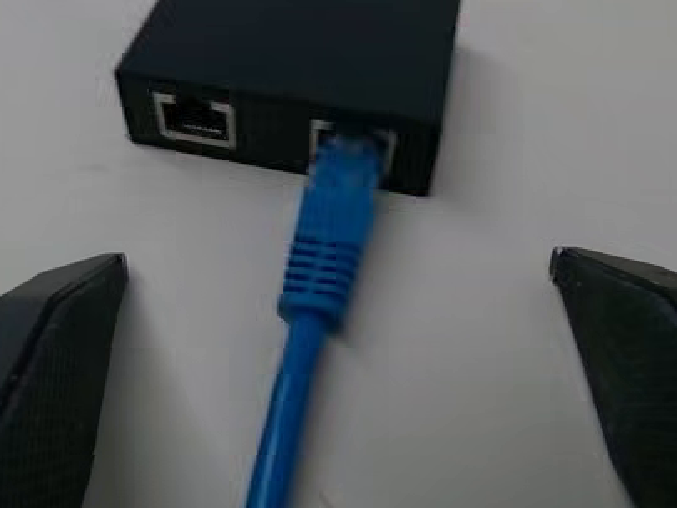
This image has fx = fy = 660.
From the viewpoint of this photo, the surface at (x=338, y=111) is 10.8 centimeters away.
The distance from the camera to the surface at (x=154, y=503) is 8.8 centimeters.
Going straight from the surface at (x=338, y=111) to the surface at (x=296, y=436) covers 5.2 centimeters.
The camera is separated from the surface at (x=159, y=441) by 9.3 centimeters.
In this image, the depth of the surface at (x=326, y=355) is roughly 10.4 centimeters.
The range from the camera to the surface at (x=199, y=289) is 10.7 centimeters.
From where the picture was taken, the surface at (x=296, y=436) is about 9.1 centimeters away.
